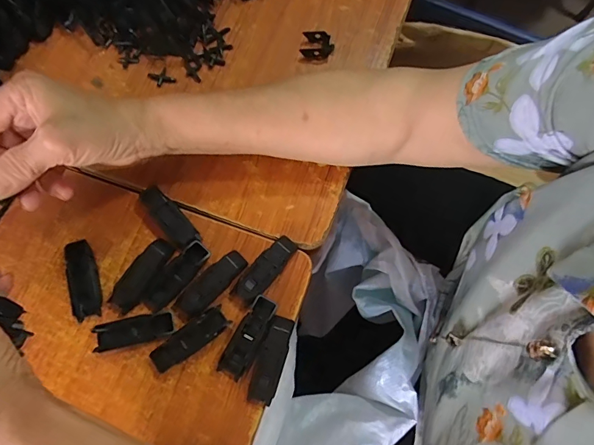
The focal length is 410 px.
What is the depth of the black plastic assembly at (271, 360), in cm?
32.6
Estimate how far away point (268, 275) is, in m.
0.338
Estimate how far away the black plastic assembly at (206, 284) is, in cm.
34.3
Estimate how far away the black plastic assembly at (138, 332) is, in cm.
33.6
